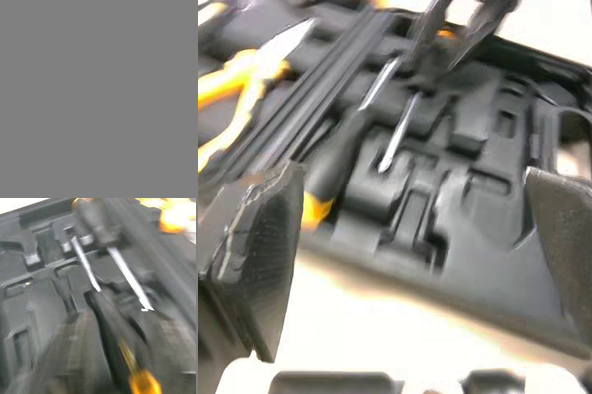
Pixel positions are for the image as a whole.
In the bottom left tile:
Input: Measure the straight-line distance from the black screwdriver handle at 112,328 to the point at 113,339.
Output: 0.7 cm
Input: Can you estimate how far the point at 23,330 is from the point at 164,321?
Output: 9.4 cm
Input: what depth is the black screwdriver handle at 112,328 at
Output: 10.5 cm
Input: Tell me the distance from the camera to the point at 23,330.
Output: 12.1 cm
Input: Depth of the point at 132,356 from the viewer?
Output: 9.1 cm
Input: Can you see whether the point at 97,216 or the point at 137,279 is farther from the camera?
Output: The point at 97,216
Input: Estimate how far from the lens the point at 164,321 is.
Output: 7.4 cm
